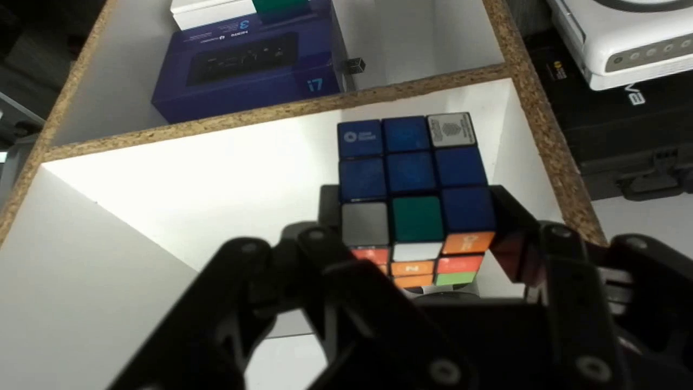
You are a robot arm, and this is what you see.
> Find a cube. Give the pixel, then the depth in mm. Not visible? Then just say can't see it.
(414, 170), 161 millimetres
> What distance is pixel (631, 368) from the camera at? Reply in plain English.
From the viewpoint of this photo, pixel (631, 368) is 77 millimetres away.
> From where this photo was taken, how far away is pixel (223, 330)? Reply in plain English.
Along the camera's viewing axis, pixel (223, 330) is 85 millimetres out.
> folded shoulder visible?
No
